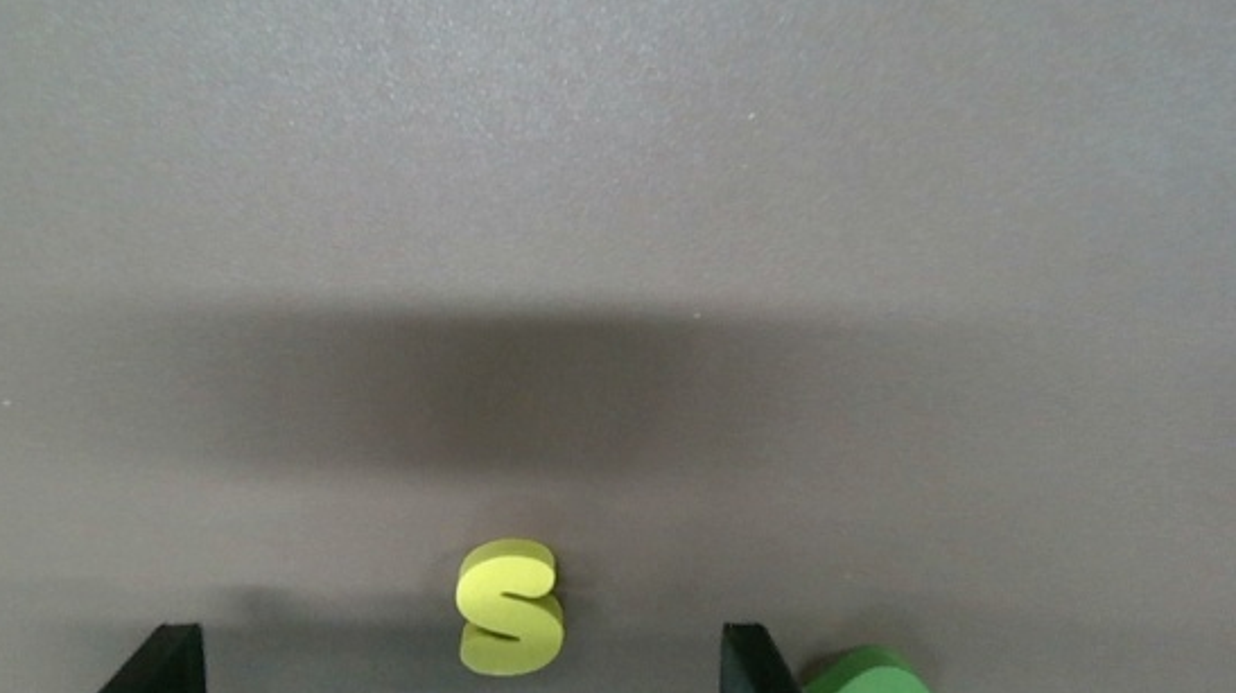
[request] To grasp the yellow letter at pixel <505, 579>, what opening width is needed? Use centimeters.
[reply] 1.9 cm
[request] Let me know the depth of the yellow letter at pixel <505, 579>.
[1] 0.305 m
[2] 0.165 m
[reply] 2
